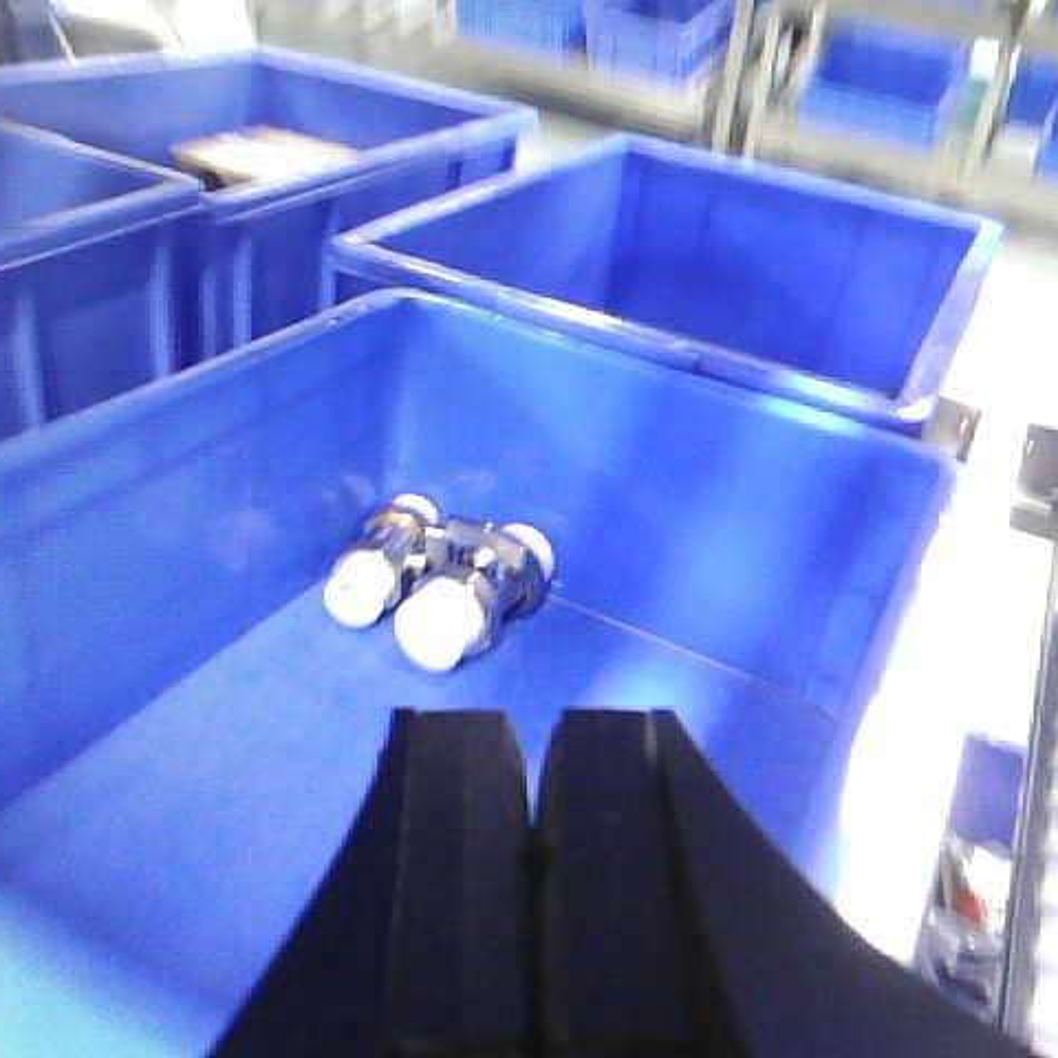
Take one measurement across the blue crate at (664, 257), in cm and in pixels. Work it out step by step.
Actual span ~ 35.2 cm
Edge pixels: (438, 203), (961, 328)
Span in the image = sqrt((961 - 438)**2 + (328 - 203)**2) = 538 px
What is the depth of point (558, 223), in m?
0.900
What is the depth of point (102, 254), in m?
0.630
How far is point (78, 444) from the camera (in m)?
0.430
